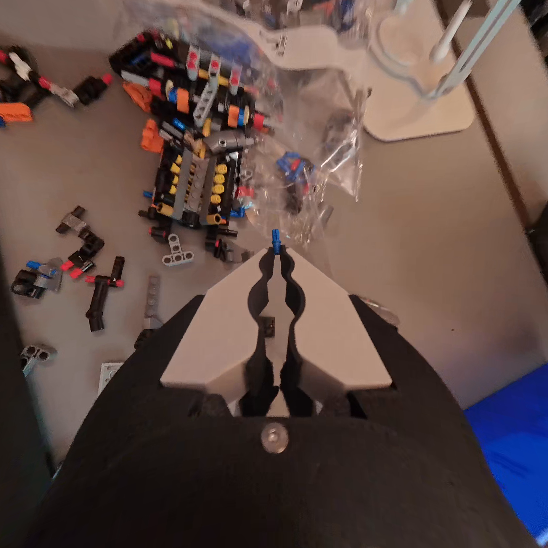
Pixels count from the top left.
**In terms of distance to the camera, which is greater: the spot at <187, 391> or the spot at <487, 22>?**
The spot at <487, 22>, by depth.

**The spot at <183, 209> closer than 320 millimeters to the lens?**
Yes.

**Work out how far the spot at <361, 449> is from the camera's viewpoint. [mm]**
I'd say 48 millimeters.

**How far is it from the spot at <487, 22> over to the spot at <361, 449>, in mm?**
My estimate is 327 millimeters.

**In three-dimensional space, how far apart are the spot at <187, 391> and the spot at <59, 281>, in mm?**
Around 170 millimeters.

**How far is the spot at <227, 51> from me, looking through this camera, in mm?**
It's 191 millimeters away.

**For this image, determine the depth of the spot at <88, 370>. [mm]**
Approximately 170 millimeters.

